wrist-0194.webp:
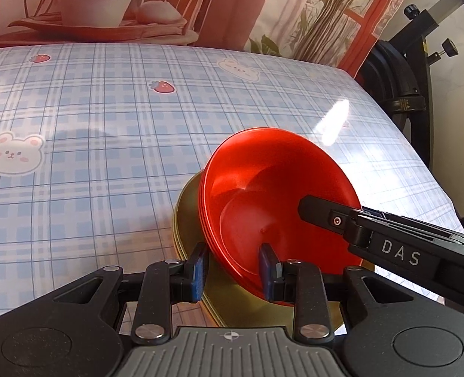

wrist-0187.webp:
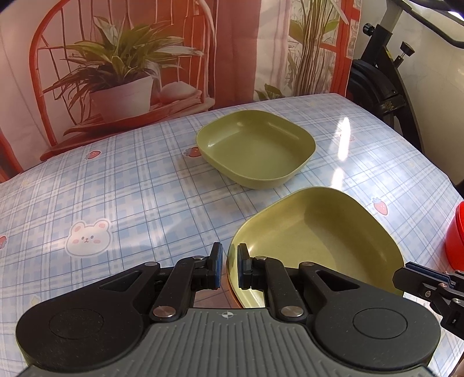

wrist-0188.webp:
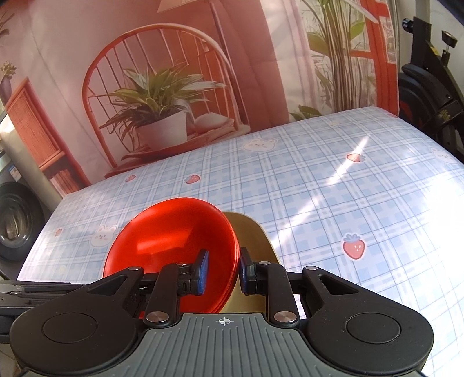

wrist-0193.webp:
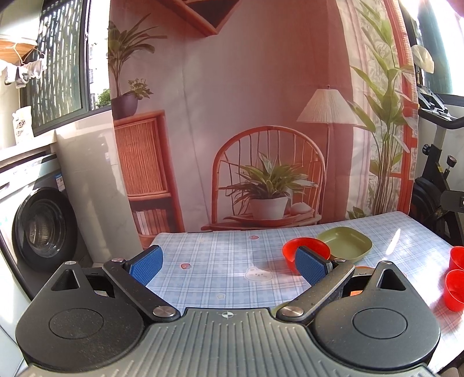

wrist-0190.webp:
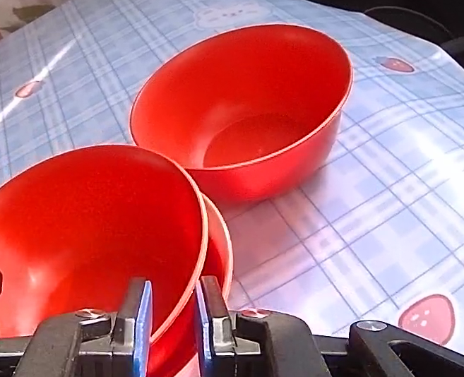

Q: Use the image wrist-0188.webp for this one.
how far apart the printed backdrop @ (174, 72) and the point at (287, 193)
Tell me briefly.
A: The distance separating the printed backdrop @ (174, 72) and the point at (287, 193) is roughly 40.1 cm.
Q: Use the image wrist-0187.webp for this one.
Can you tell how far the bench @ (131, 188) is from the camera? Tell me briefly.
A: The bench @ (131, 188) has a depth from the camera of 26.8 cm.
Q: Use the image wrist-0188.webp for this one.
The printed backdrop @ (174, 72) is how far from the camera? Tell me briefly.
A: The z-distance from the camera to the printed backdrop @ (174, 72) is 44.7 cm.
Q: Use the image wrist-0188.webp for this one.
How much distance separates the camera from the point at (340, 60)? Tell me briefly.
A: Looking through the camera, the point at (340, 60) is about 41.4 cm away.
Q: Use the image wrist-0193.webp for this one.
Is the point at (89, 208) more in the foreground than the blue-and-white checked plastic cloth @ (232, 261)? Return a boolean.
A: false
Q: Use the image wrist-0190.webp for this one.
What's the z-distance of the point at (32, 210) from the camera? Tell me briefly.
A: Measured from the camera, the point at (32, 210) is 20.9 cm away.
